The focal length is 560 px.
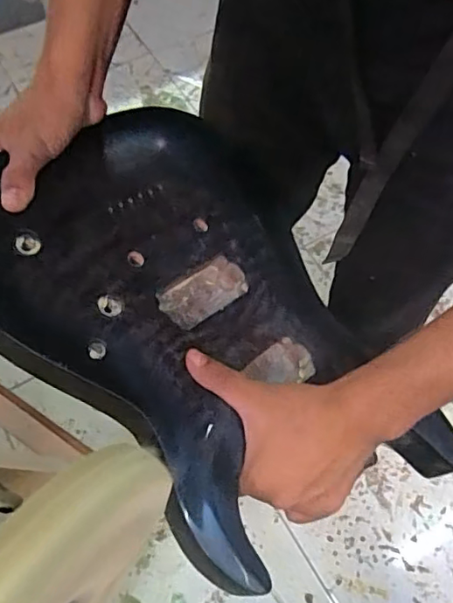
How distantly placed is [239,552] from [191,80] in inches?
58.26

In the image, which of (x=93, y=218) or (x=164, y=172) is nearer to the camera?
(x=93, y=218)

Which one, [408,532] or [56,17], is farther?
[408,532]

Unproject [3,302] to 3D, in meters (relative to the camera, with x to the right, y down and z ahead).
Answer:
(-0.153, 0.002, 0.380)

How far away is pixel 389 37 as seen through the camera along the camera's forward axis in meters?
0.472

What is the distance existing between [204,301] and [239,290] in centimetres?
3.6

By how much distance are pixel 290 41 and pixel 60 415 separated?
2.855ft

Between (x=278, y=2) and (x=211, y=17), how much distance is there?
126.0 centimetres

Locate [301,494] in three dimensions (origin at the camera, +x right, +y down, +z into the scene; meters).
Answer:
(0.053, 0.138, 0.390)

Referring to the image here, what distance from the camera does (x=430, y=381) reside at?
365 millimetres

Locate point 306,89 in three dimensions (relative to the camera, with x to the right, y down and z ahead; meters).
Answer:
(0.073, -0.194, 0.551)

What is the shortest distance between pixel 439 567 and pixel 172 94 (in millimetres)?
1339

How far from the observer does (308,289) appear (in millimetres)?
500

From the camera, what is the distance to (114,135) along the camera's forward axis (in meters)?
0.510

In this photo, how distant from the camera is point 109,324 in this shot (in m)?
0.403

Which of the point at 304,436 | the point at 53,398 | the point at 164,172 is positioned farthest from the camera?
the point at 53,398

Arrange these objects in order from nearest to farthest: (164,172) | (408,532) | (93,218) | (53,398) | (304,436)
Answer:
(304,436) → (93,218) → (164,172) → (408,532) → (53,398)

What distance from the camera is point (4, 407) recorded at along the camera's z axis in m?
0.960

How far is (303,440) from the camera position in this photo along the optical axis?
38.9 centimetres

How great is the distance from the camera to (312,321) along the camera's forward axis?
0.483 m

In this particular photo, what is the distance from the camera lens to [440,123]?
1.656 ft

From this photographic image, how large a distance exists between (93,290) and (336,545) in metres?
0.834

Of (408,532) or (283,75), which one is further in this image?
(408,532)
